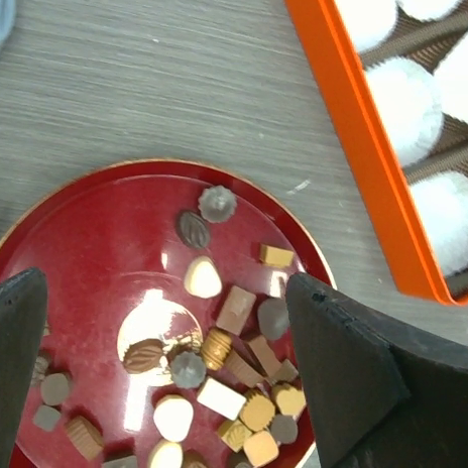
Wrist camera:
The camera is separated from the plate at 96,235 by 35.8 centimetres.
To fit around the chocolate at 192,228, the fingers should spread 2.6 centimetres.
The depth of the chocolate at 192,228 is 35.3 centimetres.
